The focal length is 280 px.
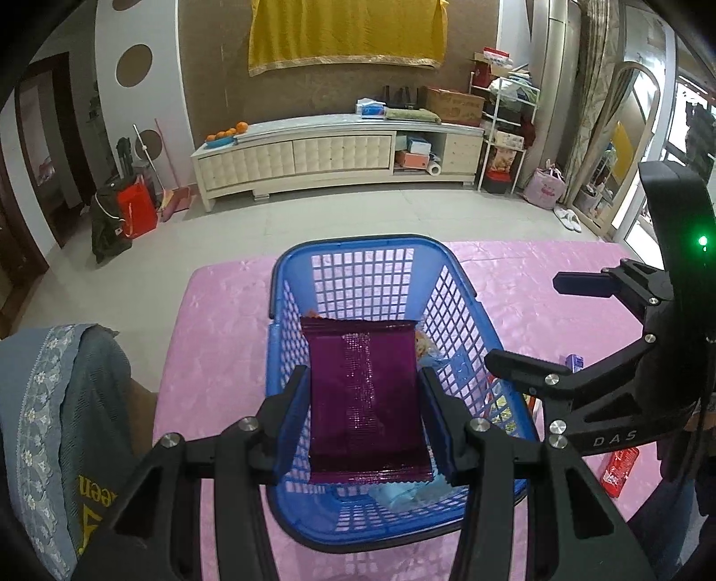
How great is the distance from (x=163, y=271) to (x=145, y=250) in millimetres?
304

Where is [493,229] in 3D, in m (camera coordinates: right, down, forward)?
(0.686, -0.359, 1.274)

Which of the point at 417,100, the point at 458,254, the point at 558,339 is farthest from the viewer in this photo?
the point at 417,100

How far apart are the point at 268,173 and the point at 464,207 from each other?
1081mm

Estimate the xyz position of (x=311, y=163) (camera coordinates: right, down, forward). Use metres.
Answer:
(-0.260, -0.711, 1.302)

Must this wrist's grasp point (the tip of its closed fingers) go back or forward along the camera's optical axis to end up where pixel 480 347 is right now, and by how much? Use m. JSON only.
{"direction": "forward", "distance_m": 0.077}

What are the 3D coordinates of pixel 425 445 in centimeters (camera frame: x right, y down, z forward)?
(2.7, 6.2, 10.3)

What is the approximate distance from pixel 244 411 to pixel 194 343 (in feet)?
0.432

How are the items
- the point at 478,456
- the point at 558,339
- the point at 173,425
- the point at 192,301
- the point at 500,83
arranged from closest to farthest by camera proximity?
the point at 478,456 < the point at 173,425 < the point at 558,339 < the point at 192,301 < the point at 500,83

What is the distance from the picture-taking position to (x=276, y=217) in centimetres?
127.3

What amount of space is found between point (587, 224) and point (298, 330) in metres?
2.124

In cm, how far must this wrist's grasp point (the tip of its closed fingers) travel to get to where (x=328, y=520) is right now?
11.2

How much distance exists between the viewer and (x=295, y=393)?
95 millimetres

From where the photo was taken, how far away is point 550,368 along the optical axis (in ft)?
0.357

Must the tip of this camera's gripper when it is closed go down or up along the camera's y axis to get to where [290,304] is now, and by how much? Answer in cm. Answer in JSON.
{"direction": "up", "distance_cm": 3.0}

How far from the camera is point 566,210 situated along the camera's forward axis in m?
1.455

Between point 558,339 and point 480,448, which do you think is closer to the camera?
point 480,448

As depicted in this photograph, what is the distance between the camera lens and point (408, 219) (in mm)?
1277

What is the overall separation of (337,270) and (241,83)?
1.597 metres

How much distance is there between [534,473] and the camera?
0.191 ft

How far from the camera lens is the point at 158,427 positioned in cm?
24.0

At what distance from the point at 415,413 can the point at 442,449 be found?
0.034 metres

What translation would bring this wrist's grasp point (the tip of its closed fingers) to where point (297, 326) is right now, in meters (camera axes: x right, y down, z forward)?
(-0.063, -0.008, 0.135)

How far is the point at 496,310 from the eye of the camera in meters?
0.373

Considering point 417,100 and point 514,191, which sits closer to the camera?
point 417,100

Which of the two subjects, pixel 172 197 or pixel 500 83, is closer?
pixel 500 83

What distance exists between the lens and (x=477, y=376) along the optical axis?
210 millimetres
